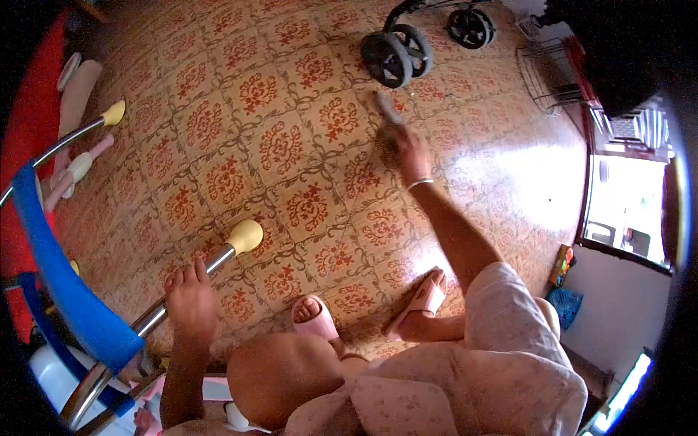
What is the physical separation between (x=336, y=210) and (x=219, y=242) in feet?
0.950

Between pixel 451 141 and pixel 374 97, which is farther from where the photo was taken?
pixel 451 141

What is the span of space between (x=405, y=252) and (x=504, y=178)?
461mm

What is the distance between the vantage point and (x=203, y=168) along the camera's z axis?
44.0 centimetres

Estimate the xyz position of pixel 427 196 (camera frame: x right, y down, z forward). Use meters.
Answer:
(0.176, -0.036, 0.421)

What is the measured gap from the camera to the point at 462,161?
0.561m

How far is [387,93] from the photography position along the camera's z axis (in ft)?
1.606

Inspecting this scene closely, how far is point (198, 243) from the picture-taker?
1.517ft

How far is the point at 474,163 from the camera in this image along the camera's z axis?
1.881 feet

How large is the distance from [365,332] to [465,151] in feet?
2.003

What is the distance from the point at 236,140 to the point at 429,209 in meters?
0.436

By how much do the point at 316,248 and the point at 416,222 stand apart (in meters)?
0.266

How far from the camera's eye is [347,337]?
584mm

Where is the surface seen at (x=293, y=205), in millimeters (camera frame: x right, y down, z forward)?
(-102, -20, 494)

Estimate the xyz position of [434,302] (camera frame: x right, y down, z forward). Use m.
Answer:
(0.273, 0.250, 0.563)

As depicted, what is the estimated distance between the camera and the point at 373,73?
46.8 cm

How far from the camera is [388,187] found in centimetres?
52.9

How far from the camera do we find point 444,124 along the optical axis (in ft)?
1.750

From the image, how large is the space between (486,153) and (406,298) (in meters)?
0.513
